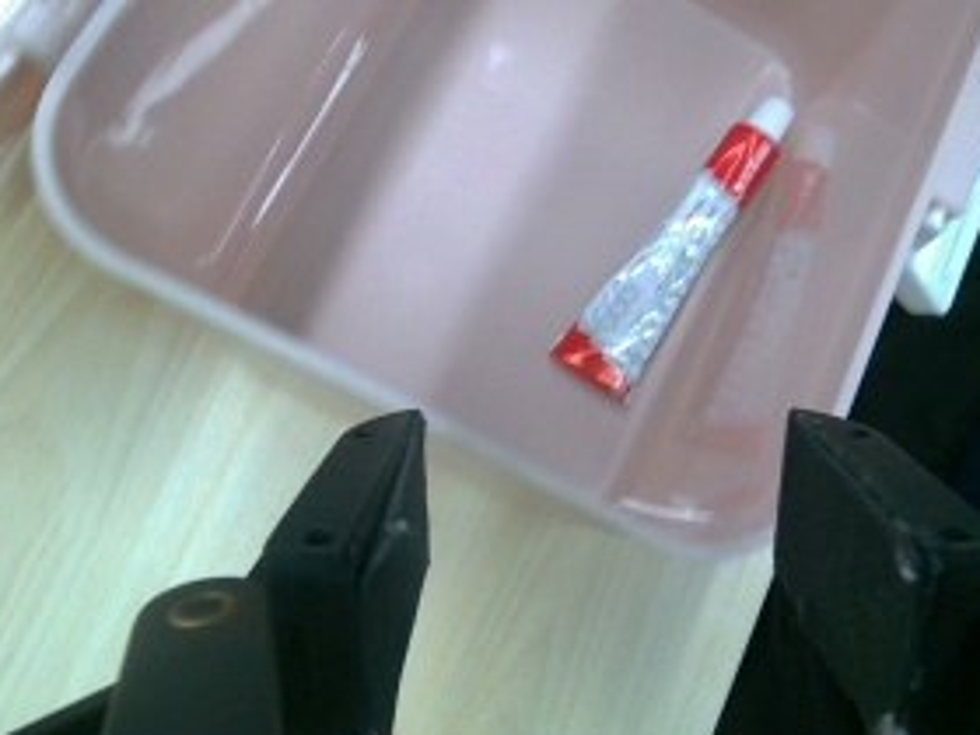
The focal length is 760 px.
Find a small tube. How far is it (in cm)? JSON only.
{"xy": [607, 344], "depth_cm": 26.6}
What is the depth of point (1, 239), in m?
0.242
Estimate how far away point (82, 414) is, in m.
0.242
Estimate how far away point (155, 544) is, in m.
0.242
